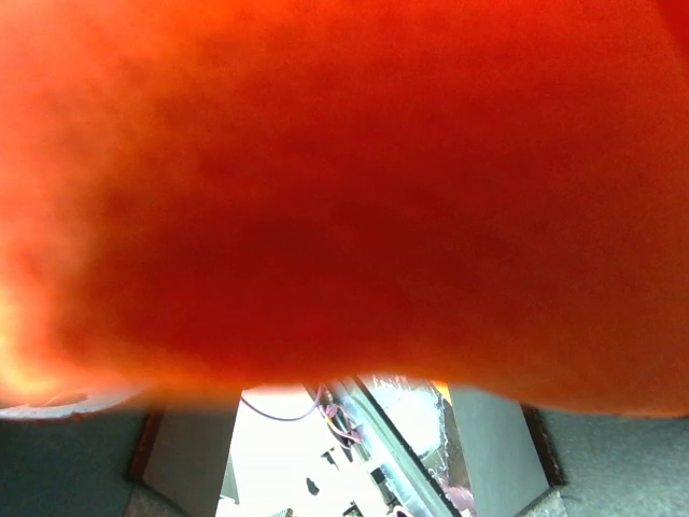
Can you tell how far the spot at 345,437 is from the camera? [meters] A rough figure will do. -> Maybe 0.97 m.
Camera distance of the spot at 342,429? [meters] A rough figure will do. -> Depth: 0.94 m.
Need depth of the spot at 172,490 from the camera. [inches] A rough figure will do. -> Approximately 3 in.
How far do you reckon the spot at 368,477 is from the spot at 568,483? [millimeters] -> About 1064 mm.
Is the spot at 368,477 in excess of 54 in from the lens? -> No.
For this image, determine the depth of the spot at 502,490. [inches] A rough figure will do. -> Depth: 4 in.
